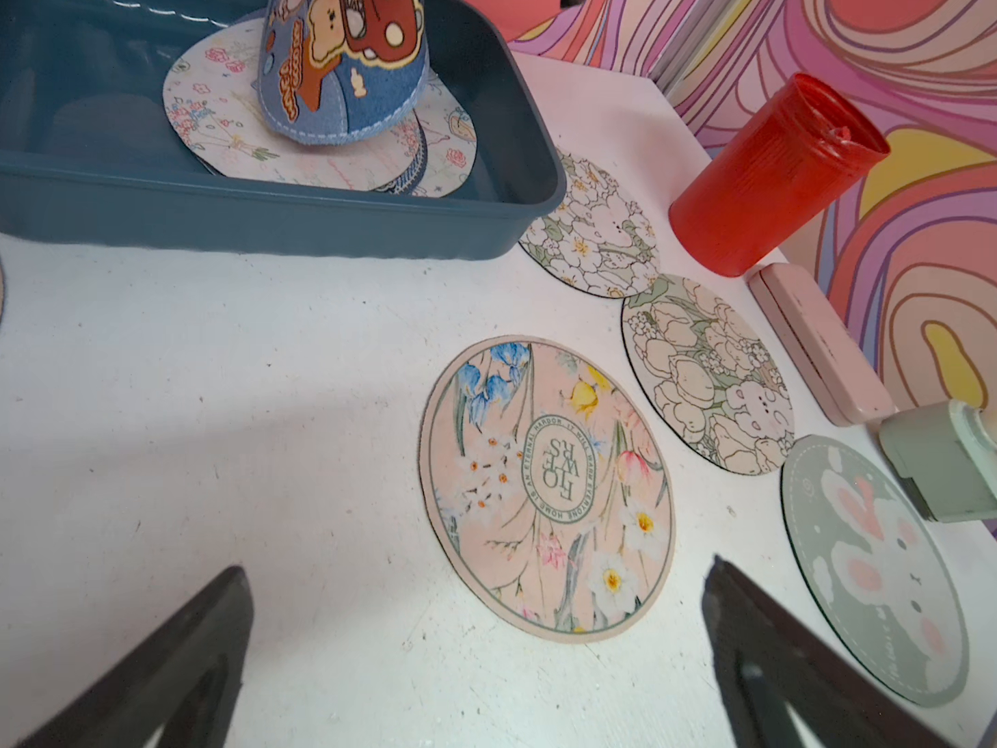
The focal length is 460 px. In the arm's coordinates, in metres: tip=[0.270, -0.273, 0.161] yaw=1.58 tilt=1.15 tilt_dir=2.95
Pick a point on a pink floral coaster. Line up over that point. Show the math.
Pink floral coaster: at (544, 477)
Spot straight below the gripper: (335, 646)
Error right in the image ≈ 0.112 m
Error up in the image ≈ 0.085 m
Image right, in the arm's axes = (cos(yaw), sin(yaw)) = (cos(1.58), sin(1.58)) = (-0.009, 1.000)
Image up, in the arm's axes = (-sin(yaw), cos(yaw)) = (-1.000, -0.009)
Move = error right × image right + error up × image up = 0.112 × (-0.009, 1.000) + 0.085 × (-1.000, -0.009) = (-0.086, 0.111) m
Target = tip + move = (0.270, -0.273) + (-0.086, 0.111) = (0.184, -0.162) m
Length of the move = √((-0.086)² + 0.111²) = 0.140 m
Lined up before the move (within 0.02 m)? 0.140 ≥ 0.02, so no
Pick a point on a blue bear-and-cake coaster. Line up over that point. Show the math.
Blue bear-and-cake coaster: at (343, 67)
Spot straight below the gripper: (335, 646)
Error right in the image ≈ -0.059 m
Error up in the image ≈ 0.274 m
Image right, in the arm's axes = (cos(yaw), sin(yaw)) = (cos(1.58), sin(1.58)) = (-0.009, 1.000)
Image up, in the arm's axes = (-sin(yaw), cos(yaw)) = (-1.000, -0.009)
Move = error right × image right + error up × image up = -0.059 × (-0.009, 1.000) + 0.274 × (-1.000, -0.009) = (-0.273, -0.061) m
Target = tip + move = (0.270, -0.273) + (-0.273, -0.061) = (-0.003, -0.334) m
Length of the move = √((-0.273)² + (-0.061)²) = 0.280 m
Lined up before the move (within 0.02 m)? 0.280 ≥ 0.02, so no
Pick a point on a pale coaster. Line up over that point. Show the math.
Pale coaster: at (699, 357)
Spot straight below the gripper: (335, 646)
Error right in the image ≈ 0.273 m
Error up in the image ≈ 0.203 m
Image right, in the arm's axes = (cos(yaw), sin(yaw)) = (cos(1.58), sin(1.58)) = (-0.009, 1.000)
Image up, in the arm's axes = (-sin(yaw), cos(yaw)) = (-1.000, -0.009)
Move = error right × image right + error up × image up = 0.273 × (-0.009, 1.000) + 0.203 × (-1.000, -0.009) = (-0.205, 0.271) m
Target = tip + move = (0.270, -0.273) + (-0.205, 0.271) = (0.065, -0.002) m
Length of the move = √((-0.205)² + 0.271²) = 0.340 m
Lined up before the move (within 0.02 m)? 0.340 ≥ 0.02, so no
